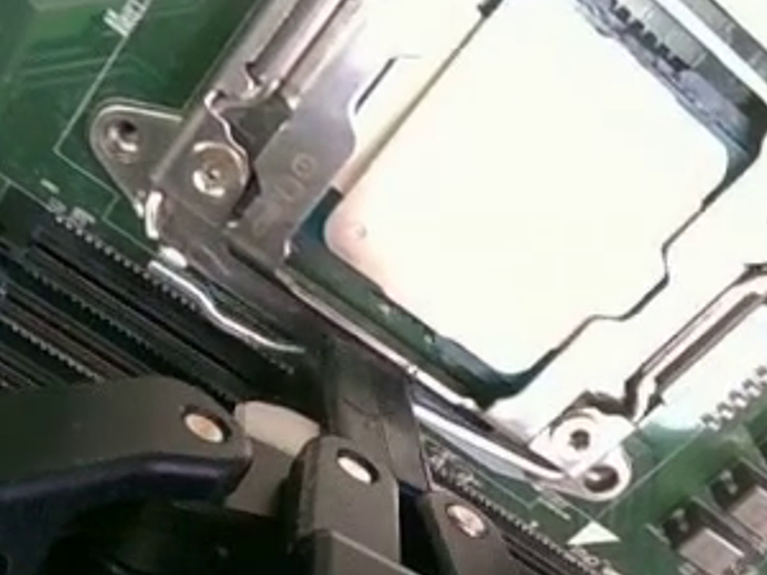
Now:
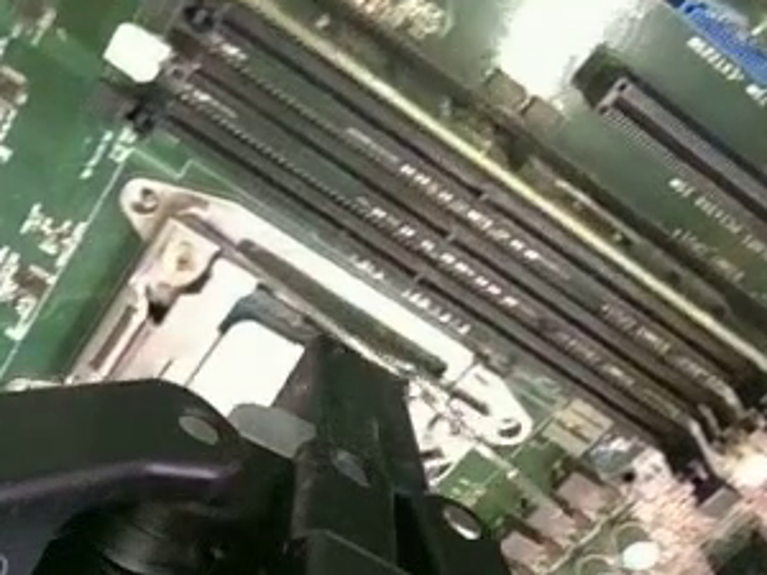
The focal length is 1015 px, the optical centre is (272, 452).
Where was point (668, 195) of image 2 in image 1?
out of view
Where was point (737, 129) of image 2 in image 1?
out of view
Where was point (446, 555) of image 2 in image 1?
on the gripper
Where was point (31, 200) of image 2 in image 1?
out of view
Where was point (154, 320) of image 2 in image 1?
out of view
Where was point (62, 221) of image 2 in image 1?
out of view
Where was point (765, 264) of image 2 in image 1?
out of view
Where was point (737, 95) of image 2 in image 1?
out of view
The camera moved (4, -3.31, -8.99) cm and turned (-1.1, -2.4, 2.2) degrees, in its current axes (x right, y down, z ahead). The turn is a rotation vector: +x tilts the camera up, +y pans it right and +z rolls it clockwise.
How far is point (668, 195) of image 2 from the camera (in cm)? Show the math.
Same point in image 1: out of view, so can't triangulate
Estimated depth ≈ 19.7 cm
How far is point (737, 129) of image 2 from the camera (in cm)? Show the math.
Same point in image 1: out of view, so can't triangulate
Estimated depth ≈ 18.9 cm
